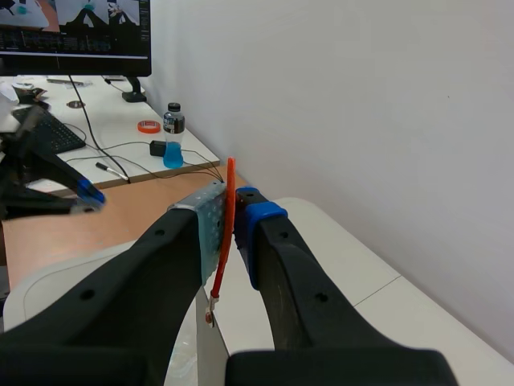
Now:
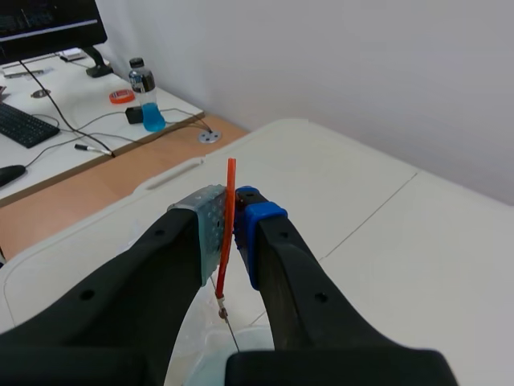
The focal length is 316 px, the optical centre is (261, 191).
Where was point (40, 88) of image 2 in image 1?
[77, 100]
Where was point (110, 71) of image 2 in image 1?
[143, 100]
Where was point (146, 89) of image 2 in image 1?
[175, 131]
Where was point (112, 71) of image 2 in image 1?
[145, 99]
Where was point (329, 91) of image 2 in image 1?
[337, 179]
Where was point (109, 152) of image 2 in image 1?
[126, 177]
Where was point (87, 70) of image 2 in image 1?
[123, 93]
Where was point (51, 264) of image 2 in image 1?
[68, 286]
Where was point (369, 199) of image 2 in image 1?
[352, 291]
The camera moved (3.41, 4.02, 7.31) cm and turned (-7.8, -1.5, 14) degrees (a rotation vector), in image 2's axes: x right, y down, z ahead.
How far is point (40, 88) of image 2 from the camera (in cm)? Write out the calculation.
In image 1: (77, 100)
Lens distortion: small
Corrected for the turn = (77, 100) rotated by (7.8, 1.5, -14) degrees = (59, 102)
Disparity in x = 59 - 40 = 19 px
Pixels from centre = 59 - 261 = -202 px
Depth = (focal length * move right - pixels from centre * move ahead) / disparity = (316 * 3.41 - (-202) * 7.31) / 19 = (1077.56 - (-1476.62)) / 19 = 2554.18 / 19 = 134.4 cm
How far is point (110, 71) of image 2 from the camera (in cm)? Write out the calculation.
In image 1: (143, 100)
Lens distortion: small
Corrected for the turn = (143, 100) rotated by (7.8, 1.5, -14) degrees = (123, 85)
Disparity in y = 85 - 71 = 14 px
Pixels from centre = 85 - 191 = -106 px
Depth = (focal length * move down - pixels from centre * move ahead) / disparity = (316 * 4.02 - (-106) * 7.31) / 14 = (1270.32 - (-774.86)) / 14 = 2045.18 / 14 = 146.1 cm
